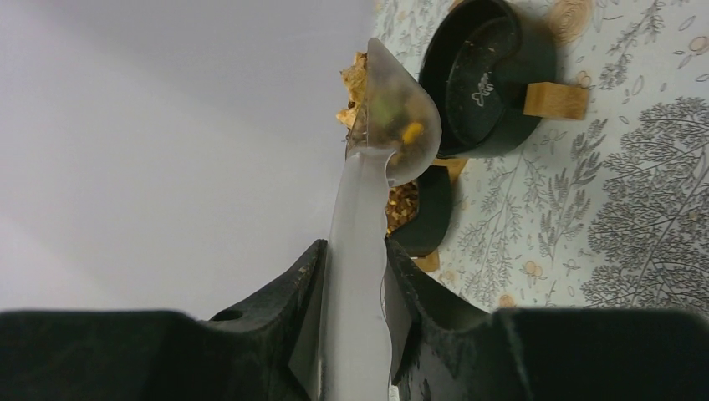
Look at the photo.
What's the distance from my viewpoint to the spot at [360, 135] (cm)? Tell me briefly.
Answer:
16.8 cm, roughly.
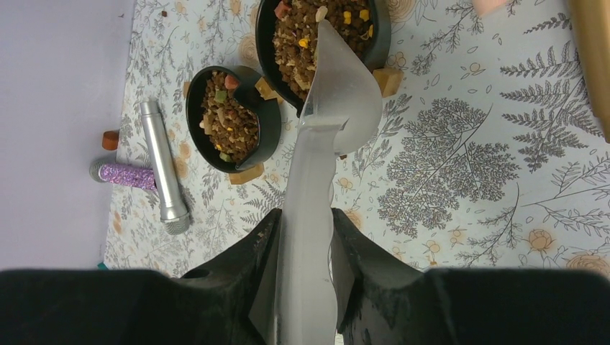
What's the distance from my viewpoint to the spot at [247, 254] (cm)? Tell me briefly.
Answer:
8.8 cm, roughly.
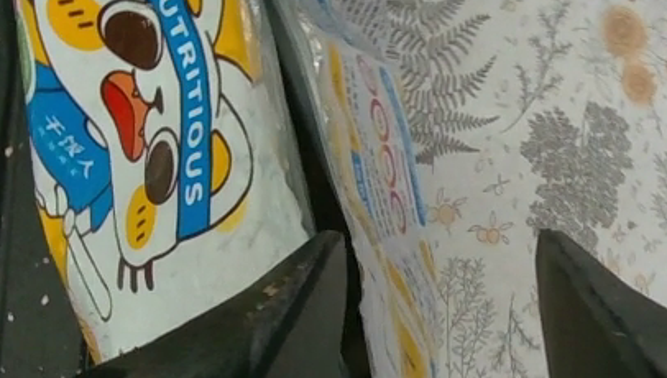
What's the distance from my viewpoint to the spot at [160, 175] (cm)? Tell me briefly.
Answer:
25.8 cm, roughly.
